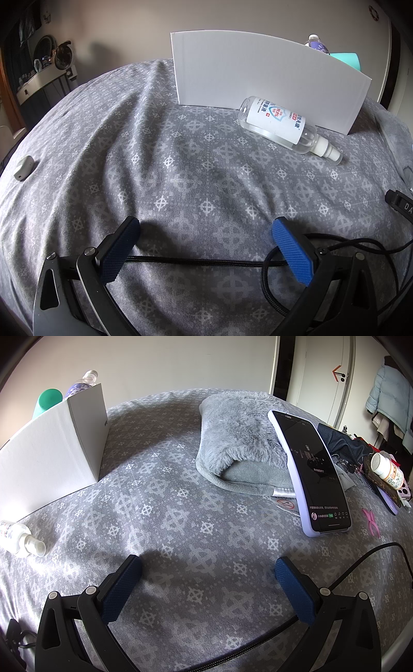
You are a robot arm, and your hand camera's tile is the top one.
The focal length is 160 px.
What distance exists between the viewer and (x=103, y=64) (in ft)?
2.723

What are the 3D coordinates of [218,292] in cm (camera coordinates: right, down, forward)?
(0.8, 7.5, 7.5)

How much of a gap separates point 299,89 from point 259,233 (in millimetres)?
161

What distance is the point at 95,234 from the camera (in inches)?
3.56

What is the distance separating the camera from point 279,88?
0.151m

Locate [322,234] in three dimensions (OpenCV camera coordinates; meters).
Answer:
(0.094, 0.051, 0.092)

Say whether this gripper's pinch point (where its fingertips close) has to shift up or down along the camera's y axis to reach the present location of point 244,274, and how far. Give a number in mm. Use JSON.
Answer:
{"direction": "down", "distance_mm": 31}

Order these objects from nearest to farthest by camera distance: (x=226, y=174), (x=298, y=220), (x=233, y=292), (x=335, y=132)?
1. (x=233, y=292)
2. (x=298, y=220)
3. (x=226, y=174)
4. (x=335, y=132)

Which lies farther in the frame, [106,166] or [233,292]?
[106,166]

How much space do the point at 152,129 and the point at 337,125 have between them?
0.247 metres

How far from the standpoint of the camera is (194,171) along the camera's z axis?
13.3 centimetres

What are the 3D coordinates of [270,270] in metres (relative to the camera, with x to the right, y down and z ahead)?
(0.044, 0.068, 0.084)

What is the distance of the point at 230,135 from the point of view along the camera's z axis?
164 mm

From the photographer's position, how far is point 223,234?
9.9cm

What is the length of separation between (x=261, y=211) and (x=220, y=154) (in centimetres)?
6.5

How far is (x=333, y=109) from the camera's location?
0.142 meters

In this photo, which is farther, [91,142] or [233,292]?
[91,142]

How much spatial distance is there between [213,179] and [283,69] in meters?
0.141

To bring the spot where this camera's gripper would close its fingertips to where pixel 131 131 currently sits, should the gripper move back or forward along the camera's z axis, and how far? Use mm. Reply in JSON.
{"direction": "forward", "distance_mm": 41}

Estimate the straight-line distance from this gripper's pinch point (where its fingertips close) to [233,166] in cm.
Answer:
4.6

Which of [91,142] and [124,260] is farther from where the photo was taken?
[91,142]

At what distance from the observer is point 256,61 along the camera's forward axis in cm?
13.4

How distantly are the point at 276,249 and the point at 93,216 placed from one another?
14.0 centimetres

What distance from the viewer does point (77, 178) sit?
111 mm

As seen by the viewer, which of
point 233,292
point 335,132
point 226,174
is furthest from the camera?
point 335,132

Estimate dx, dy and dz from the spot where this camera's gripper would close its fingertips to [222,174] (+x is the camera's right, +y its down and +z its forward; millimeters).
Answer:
(15, -31, 2)

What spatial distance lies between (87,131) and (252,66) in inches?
8.97
